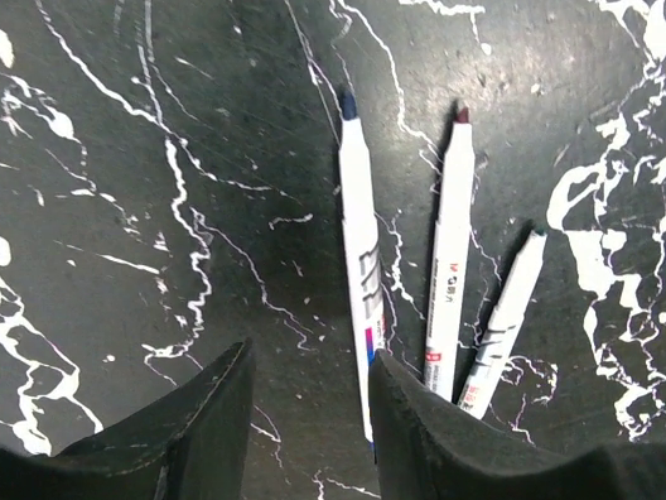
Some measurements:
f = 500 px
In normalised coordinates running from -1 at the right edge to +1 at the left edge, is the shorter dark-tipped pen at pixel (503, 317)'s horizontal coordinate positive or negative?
negative
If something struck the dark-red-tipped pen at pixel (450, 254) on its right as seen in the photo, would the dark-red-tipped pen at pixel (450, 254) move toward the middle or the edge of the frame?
the middle
